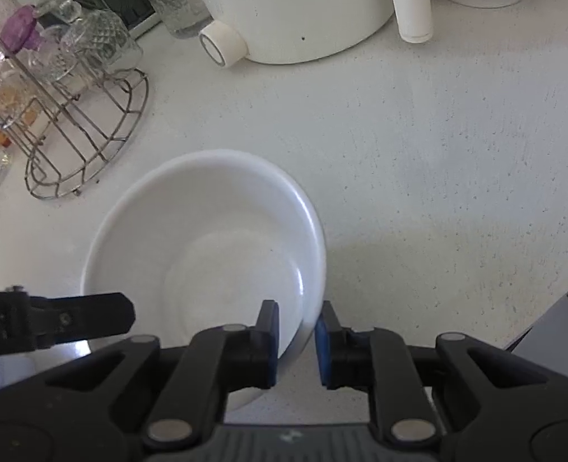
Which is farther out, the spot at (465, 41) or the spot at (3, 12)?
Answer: the spot at (3, 12)
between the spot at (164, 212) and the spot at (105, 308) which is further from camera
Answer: the spot at (164, 212)
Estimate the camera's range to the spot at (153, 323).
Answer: around 18.3 centimeters
